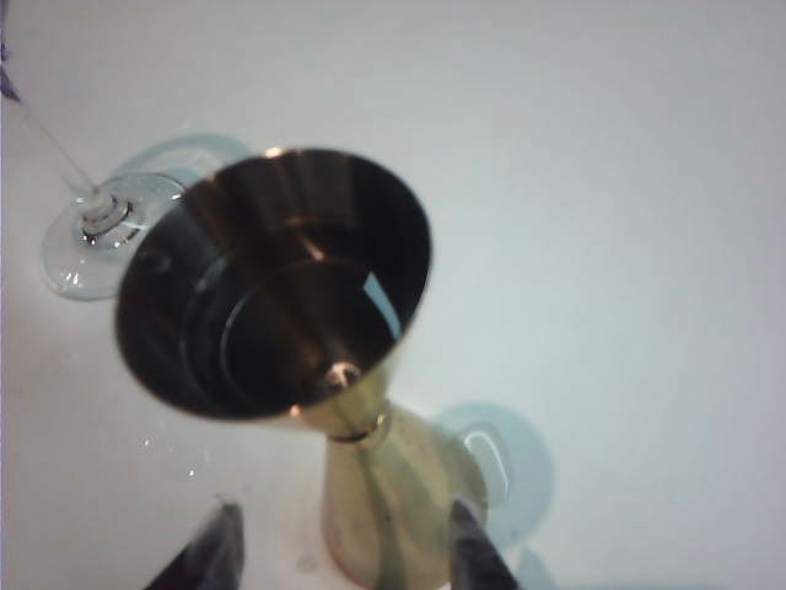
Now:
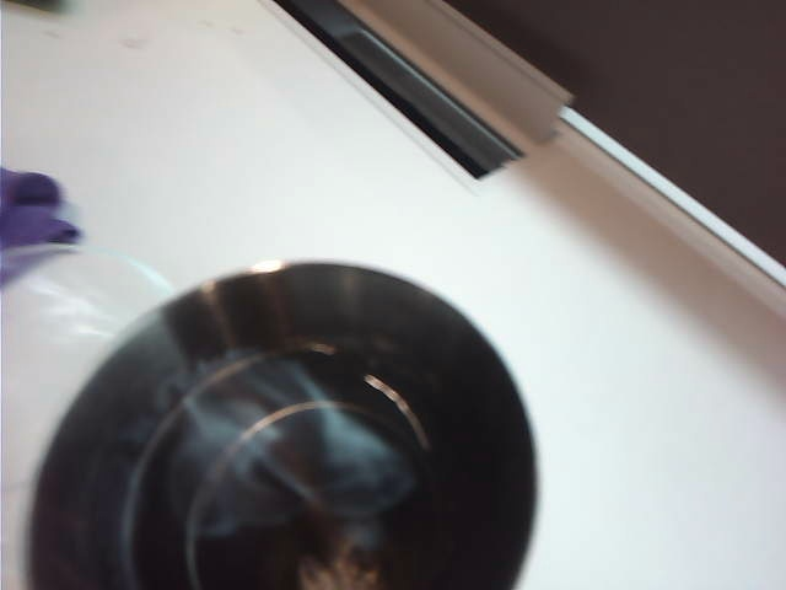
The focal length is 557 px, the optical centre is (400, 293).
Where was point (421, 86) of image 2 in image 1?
out of view
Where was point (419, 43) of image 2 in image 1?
out of view
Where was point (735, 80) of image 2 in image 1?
out of view
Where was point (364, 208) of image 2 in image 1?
out of view
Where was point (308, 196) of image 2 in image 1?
out of view
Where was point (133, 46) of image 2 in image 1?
out of view
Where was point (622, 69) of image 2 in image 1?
out of view
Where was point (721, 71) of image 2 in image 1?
out of view
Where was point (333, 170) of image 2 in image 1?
out of view
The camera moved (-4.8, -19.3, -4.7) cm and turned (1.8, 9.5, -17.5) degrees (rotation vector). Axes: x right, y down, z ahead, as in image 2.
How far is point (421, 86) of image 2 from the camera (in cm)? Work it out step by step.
In image 1: out of view, so can't triangulate
Depth by eye ≈ 56.1 cm
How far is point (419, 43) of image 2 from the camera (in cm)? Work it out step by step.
In image 1: out of view, so can't triangulate
Depth by eye ≈ 59.2 cm
